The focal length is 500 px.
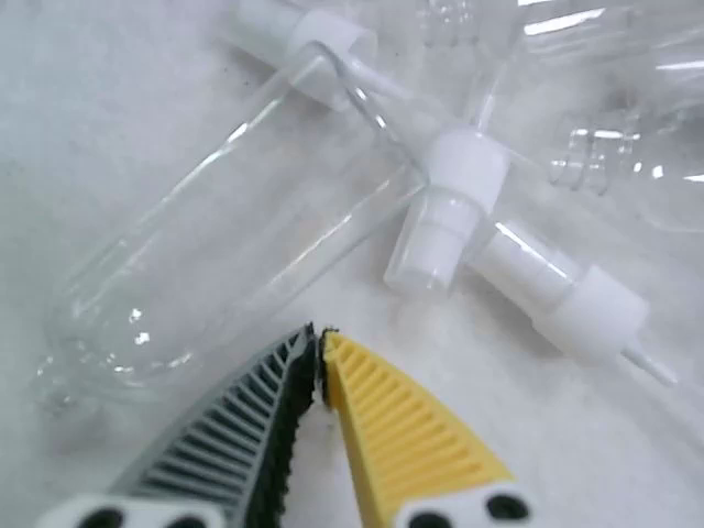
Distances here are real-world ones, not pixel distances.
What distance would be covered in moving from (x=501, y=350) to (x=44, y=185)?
148 millimetres

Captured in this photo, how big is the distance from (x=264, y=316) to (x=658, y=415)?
112 millimetres

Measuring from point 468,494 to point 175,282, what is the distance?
0.106m

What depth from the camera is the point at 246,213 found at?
0.149m

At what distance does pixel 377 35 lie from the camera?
150 mm

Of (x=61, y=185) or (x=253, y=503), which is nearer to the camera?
(x=253, y=503)

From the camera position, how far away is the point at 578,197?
137 mm

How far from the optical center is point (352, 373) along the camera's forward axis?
11.5cm

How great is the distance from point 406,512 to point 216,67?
5.40 inches

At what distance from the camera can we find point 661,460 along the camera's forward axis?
0.432 feet

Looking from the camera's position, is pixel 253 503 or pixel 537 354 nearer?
pixel 253 503

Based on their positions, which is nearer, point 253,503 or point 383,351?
point 253,503

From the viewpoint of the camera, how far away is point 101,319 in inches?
5.88

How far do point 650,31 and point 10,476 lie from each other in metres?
0.229

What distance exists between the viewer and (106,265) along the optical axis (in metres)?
0.152

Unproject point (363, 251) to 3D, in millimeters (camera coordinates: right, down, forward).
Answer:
(3, -4, 145)

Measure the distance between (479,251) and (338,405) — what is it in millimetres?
57

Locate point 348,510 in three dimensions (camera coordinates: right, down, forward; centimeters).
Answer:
(-0.2, 6.9, 14.2)

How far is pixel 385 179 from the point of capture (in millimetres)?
145

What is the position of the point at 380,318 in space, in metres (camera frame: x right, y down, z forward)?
(0.008, 0.015, 0.143)

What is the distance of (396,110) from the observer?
14.6cm
